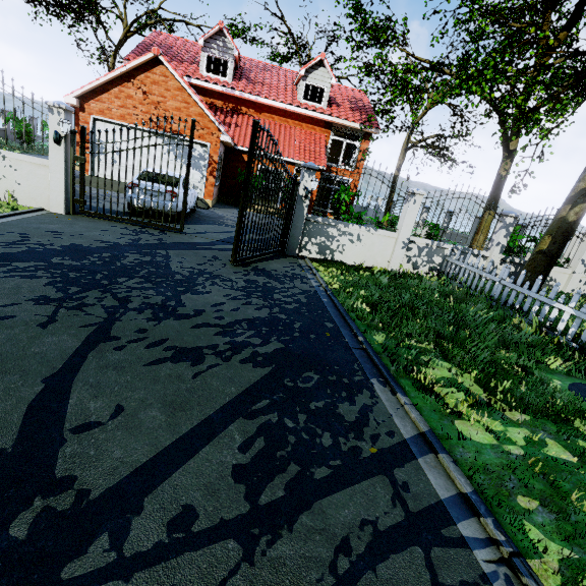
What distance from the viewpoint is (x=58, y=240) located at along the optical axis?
6250mm

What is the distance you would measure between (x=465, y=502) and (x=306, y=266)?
682 centimetres

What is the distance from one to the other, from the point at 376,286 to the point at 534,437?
4781 millimetres

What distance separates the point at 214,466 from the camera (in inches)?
91.3

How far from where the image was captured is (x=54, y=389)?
8.71ft

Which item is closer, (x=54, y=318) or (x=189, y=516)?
(x=189, y=516)

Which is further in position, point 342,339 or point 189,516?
point 342,339

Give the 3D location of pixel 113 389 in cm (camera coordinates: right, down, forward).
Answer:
(-155, 83, 281)

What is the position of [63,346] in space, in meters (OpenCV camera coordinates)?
(-2.27, 0.53, 3.20)

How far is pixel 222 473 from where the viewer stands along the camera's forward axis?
2.28 meters

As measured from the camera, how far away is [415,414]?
11.1ft

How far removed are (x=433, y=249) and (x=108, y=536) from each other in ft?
34.6

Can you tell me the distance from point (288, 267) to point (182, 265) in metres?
2.75

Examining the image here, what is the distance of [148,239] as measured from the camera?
25.4 feet

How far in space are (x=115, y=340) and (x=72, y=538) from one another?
6.88 ft

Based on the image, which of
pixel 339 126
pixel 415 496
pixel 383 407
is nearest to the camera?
pixel 415 496

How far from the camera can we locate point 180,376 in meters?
3.17

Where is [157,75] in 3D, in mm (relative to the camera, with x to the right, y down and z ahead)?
(-5873, -9401, 13947)

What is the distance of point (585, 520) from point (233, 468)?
2.76 meters

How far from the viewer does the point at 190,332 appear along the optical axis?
159 inches

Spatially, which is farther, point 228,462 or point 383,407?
point 383,407

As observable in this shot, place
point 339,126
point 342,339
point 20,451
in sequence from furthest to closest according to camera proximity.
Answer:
1. point 339,126
2. point 342,339
3. point 20,451

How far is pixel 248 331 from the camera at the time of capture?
174 inches
